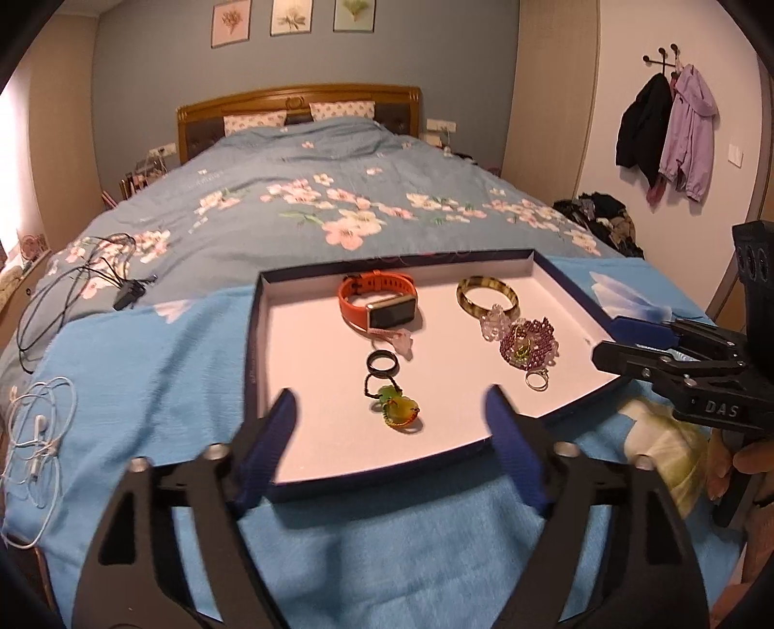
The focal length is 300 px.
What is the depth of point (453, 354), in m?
0.22
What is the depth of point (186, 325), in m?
0.22
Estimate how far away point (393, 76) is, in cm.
168.9
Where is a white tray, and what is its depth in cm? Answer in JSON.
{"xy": [307, 350], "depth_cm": 21.6}
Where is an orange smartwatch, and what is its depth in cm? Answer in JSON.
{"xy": [388, 313], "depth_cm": 22.9}
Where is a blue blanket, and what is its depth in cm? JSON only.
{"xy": [391, 555], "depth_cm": 11.1}
